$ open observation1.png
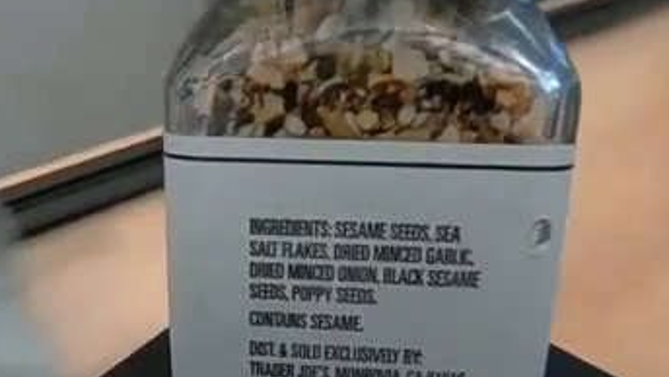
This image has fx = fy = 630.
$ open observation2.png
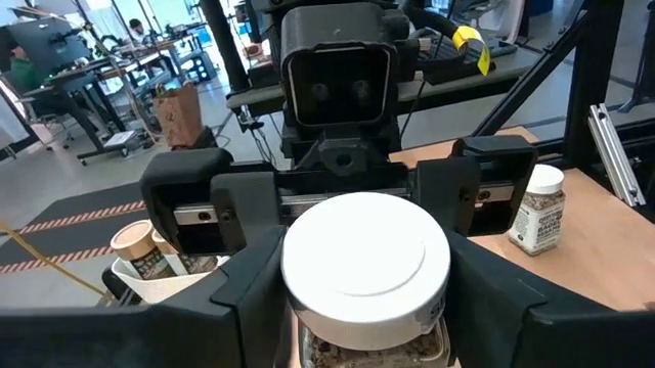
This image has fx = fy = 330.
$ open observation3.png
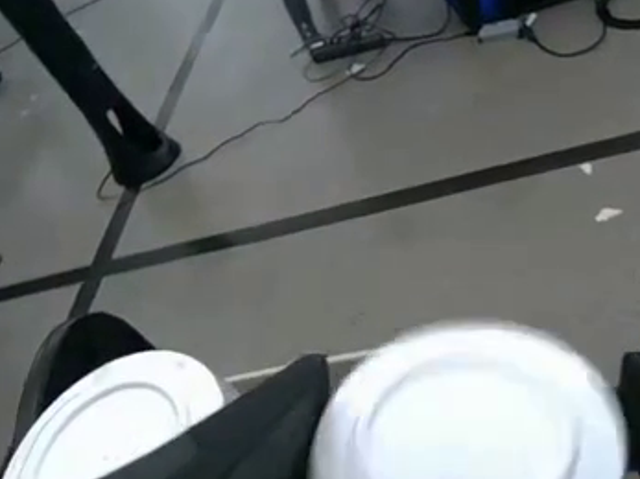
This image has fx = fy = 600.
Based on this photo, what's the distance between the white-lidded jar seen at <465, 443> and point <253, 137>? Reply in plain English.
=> They're about 82.0 in apart.
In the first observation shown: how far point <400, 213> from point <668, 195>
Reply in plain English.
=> Estimated: 15.4 in.
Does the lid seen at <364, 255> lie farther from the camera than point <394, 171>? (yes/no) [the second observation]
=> No
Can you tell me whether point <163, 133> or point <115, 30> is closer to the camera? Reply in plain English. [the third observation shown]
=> Pretty sure it's point <163, 133>.
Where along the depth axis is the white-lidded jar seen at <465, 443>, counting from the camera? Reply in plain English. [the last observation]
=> Depth: 3.4 in.
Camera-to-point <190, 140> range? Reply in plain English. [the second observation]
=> Approximately 93.2 in.
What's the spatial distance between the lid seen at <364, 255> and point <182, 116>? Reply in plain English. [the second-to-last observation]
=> They're about 98.7 in apart.
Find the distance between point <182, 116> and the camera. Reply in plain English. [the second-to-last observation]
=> 90.8 in, roughly.
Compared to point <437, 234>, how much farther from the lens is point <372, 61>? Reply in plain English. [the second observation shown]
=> Just about 2.3 in.
